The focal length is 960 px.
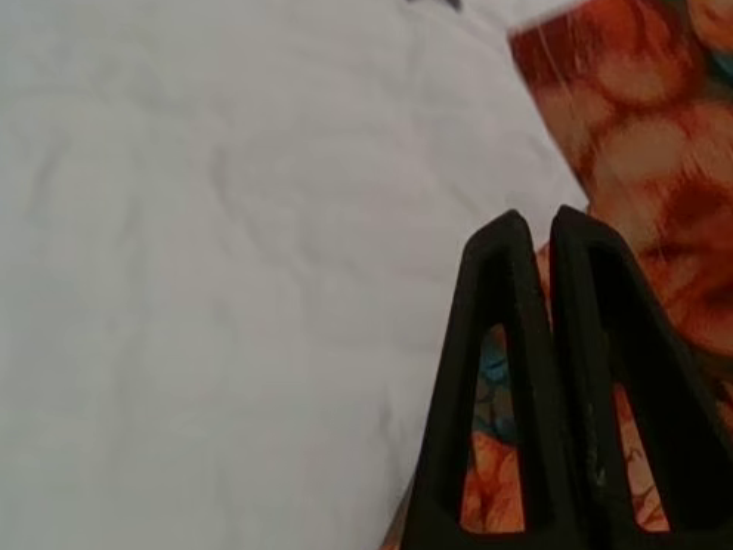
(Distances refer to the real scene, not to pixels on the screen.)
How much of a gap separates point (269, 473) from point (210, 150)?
0.905 ft

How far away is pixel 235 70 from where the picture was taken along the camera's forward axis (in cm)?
82.9

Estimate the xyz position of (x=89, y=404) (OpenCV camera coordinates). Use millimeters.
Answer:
(-169, 81, 612)

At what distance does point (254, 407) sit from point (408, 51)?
1.381 ft

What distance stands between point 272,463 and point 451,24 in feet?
1.706

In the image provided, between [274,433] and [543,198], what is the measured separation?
345 mm

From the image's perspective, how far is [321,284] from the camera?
2.369 feet

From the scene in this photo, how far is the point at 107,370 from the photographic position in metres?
0.630

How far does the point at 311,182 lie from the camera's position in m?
0.780

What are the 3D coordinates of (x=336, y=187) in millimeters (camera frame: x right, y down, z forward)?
(-22, -71, 785)

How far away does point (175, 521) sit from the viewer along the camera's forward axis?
0.583 metres

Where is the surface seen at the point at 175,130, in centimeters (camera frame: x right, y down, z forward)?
(-14.6, -11.2, 76.7)

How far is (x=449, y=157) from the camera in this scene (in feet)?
2.785

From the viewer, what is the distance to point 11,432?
0.586 meters

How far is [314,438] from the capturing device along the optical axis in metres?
0.641

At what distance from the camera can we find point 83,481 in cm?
58.2

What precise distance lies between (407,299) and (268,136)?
18.0 centimetres
